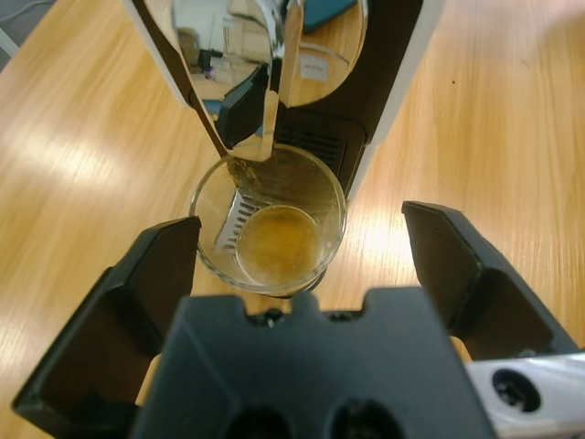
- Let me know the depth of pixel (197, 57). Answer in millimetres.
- 72 millimetres
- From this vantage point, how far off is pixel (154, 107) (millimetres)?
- 273 millimetres
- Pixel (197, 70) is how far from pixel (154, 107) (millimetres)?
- 246 millimetres
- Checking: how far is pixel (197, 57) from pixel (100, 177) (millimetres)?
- 237 millimetres
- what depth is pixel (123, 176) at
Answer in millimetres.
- 251 millimetres
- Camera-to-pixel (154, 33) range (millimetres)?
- 99 millimetres
